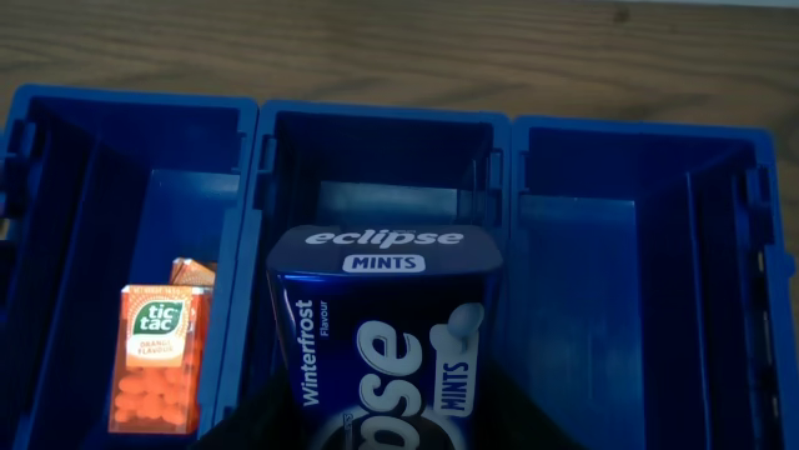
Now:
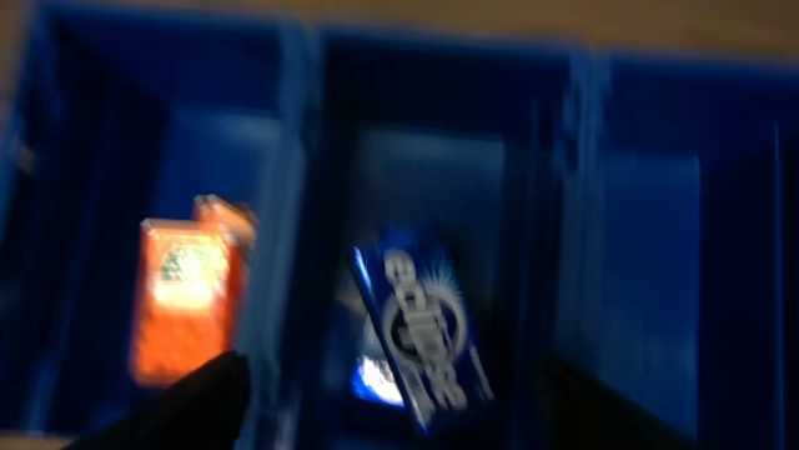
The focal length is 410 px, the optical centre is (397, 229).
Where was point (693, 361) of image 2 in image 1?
[634, 383]
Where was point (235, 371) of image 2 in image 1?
on the gripper
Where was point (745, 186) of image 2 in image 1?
[664, 223]
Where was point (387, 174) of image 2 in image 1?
[347, 222]
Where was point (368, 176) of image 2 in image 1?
[330, 225]
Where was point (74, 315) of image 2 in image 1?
[51, 372]
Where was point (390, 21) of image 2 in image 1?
[347, 81]
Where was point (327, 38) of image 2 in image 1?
[280, 114]
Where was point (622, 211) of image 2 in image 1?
[564, 247]
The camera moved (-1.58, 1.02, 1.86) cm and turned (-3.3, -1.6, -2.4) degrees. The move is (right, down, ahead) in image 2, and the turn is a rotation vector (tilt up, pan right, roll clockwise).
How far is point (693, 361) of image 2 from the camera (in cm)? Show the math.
Same point in image 1: (634, 383)
Lens distortion: small
Without the rotation = (634, 383) rotated by (3.3, 1.6, 2.4) degrees = (638, 369)
Parallax in x = 638 − 693 = -55 px
Pixels from centre = 638 − 397 = 241 px
Depth = (focal length × move right − pixels from centre × move ahead) / parallax = (410 × (-1.58) − 241 × 1.86) / (-55) = (-647.8 − 448.26) / (-55) = -1096.06 / (-55) = 19.9 cm
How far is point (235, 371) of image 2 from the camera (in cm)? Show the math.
Same point in image 1: it moves with the camera, so can't triangulate
Depth ≈ 8.6 cm
